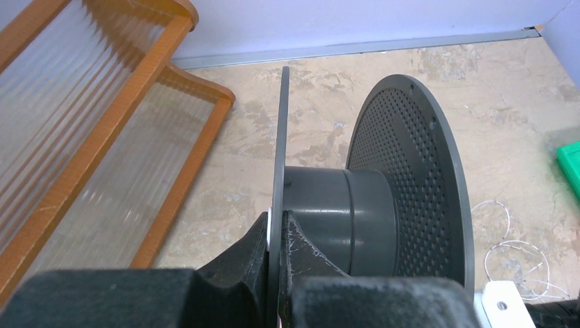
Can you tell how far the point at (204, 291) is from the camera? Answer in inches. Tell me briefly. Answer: Approximately 1.5 in.
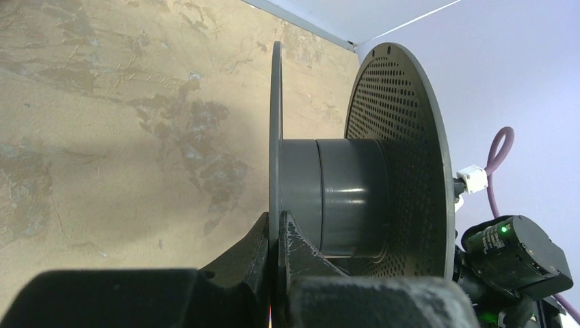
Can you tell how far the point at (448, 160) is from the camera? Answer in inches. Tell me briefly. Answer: Approximately 4.5 in.
